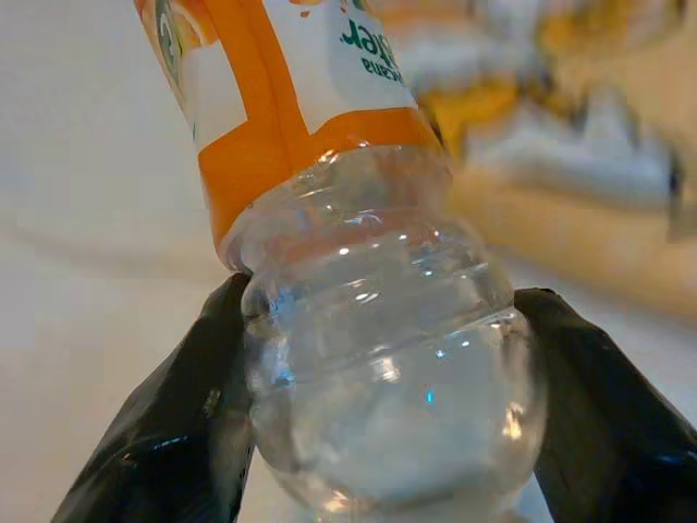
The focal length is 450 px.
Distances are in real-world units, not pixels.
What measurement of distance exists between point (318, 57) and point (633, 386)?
0.260ft

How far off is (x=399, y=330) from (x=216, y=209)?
45 mm

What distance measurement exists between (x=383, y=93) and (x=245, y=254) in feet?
0.14

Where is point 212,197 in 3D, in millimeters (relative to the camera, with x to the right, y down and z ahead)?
(-29, -13, 90)

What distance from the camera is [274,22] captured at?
0.297ft

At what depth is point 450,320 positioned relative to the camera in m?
0.07

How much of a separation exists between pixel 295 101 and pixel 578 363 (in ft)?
0.22

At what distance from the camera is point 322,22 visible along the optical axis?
0.09 m

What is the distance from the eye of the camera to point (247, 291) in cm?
8.1

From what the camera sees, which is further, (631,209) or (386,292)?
(631,209)

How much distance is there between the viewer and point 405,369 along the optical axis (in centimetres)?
6.9

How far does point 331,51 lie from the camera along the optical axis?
8.9cm

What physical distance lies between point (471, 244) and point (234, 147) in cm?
4.9

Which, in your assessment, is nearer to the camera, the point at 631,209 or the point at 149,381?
the point at 149,381

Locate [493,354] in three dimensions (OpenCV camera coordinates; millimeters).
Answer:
(23, 15, 72)

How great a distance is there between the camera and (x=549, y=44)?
330mm

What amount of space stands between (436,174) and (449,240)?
19 mm

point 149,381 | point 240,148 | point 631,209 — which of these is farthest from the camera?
point 631,209

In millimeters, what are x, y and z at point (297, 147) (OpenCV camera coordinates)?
(-10, -21, 81)

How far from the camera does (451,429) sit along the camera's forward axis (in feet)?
0.22

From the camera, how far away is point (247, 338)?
0.246 feet

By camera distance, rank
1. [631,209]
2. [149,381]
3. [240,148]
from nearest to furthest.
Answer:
[149,381]
[240,148]
[631,209]

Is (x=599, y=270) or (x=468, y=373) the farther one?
(x=599, y=270)
